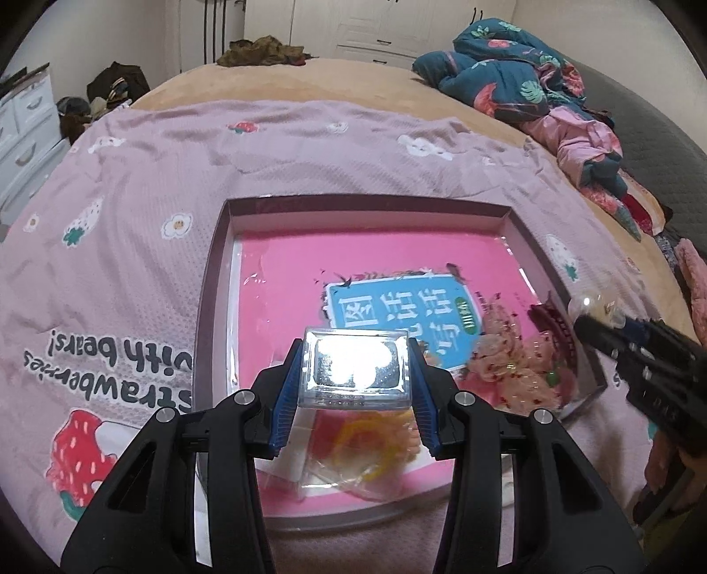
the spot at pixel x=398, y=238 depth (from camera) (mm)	253
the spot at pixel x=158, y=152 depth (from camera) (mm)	282
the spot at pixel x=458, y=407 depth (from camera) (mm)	70
